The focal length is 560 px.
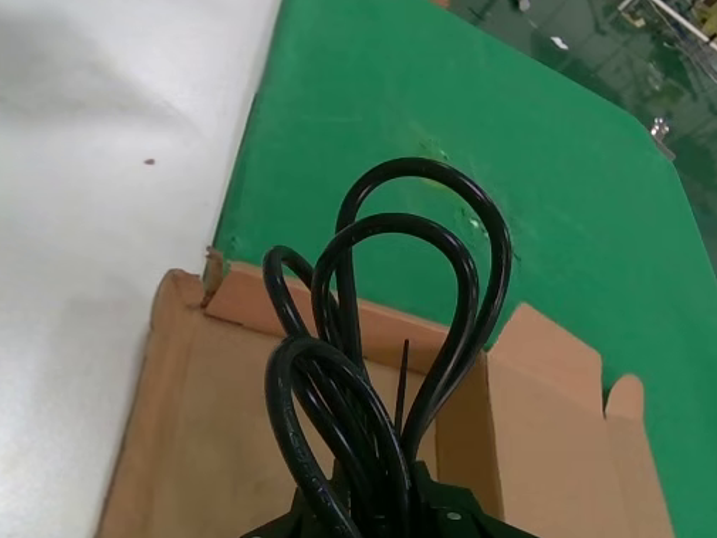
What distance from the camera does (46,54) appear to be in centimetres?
38.9

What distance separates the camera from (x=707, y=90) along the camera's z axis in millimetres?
3912

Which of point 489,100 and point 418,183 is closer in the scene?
point 418,183

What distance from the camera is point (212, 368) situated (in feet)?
1.055

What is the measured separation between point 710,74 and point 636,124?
4064mm

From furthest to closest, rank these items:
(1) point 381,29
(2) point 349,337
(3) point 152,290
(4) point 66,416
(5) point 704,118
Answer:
(5) point 704,118 → (1) point 381,29 → (3) point 152,290 → (4) point 66,416 → (2) point 349,337

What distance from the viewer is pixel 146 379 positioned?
0.262m

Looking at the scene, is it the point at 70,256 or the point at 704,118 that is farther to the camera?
the point at 704,118

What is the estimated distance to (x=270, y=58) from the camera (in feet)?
1.618

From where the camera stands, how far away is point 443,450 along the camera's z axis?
1.204 feet

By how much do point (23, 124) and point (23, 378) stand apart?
17.3 centimetres

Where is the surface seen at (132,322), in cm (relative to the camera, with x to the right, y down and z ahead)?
(-13.2, 3.2, 32.0)

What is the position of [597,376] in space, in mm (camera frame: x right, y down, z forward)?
(198, 90, 465)

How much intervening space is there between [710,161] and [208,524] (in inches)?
148.70

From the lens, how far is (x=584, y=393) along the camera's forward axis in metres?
0.448

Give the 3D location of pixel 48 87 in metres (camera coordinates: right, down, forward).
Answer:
(-0.213, -0.125, 0.376)

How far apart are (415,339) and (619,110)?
24.58 inches

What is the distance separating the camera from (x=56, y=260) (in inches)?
12.51

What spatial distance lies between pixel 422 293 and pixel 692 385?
32.0 centimetres

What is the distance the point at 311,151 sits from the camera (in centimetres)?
45.8

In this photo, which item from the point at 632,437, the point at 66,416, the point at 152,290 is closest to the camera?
the point at 66,416

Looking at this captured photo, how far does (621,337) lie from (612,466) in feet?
0.484

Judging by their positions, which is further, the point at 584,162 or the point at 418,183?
the point at 584,162
